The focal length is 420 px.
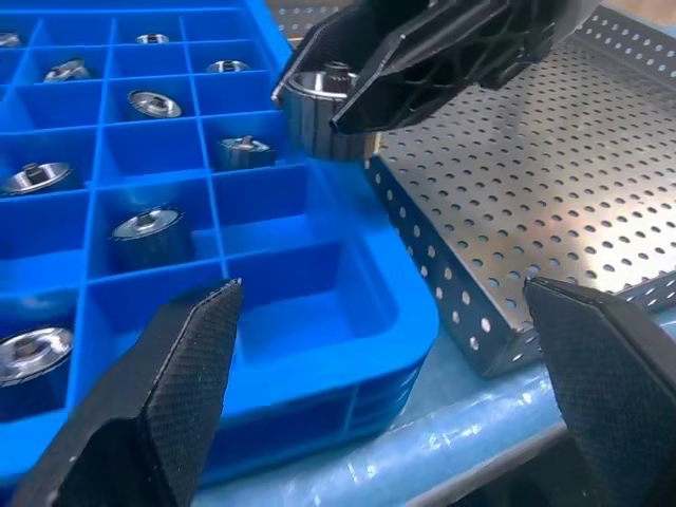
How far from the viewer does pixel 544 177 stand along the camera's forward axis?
304mm

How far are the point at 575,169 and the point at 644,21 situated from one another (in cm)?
30.1

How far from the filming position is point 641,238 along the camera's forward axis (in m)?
0.269

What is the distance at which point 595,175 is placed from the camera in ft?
1.025

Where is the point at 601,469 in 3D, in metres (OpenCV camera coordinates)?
(0.047, 0.038, 0.073)

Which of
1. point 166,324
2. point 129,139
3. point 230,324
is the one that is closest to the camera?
point 166,324

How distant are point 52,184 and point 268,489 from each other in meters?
0.172

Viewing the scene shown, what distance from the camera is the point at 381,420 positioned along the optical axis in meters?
0.153

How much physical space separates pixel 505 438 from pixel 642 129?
1.135 feet

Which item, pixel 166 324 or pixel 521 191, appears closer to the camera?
pixel 166 324

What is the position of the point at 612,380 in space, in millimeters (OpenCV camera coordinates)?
(47, 22, 71)

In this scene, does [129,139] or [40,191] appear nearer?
[40,191]

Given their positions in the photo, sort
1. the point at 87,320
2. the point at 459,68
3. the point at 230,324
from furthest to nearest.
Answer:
the point at 87,320, the point at 459,68, the point at 230,324

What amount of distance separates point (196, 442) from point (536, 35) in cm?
14.2

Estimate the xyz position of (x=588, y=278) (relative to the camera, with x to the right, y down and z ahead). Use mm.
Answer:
(145, 13, 239)

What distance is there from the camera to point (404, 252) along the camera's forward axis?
154mm

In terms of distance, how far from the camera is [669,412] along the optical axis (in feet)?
0.194

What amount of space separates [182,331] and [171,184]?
0.144m

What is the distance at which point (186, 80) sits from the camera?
0.264m

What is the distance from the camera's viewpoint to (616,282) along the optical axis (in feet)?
0.785

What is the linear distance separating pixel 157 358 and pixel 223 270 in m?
0.097

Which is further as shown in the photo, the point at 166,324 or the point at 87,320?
the point at 87,320

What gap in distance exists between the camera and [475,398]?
0.178 m
